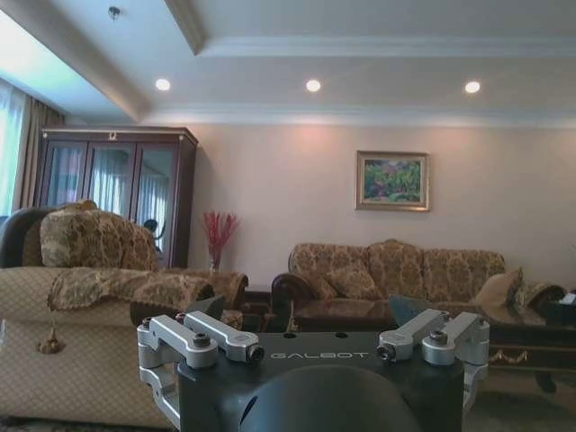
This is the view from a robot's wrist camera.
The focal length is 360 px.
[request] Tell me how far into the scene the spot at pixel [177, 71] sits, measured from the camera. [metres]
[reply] 3.25 metres.
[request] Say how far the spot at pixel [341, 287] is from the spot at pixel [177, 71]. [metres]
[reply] 2.46 metres.
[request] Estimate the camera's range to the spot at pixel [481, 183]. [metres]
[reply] 3.66 metres.
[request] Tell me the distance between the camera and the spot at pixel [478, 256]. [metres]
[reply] 3.27 metres.
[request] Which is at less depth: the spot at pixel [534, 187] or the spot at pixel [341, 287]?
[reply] The spot at pixel [341, 287].
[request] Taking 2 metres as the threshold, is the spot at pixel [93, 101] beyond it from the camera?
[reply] Yes.
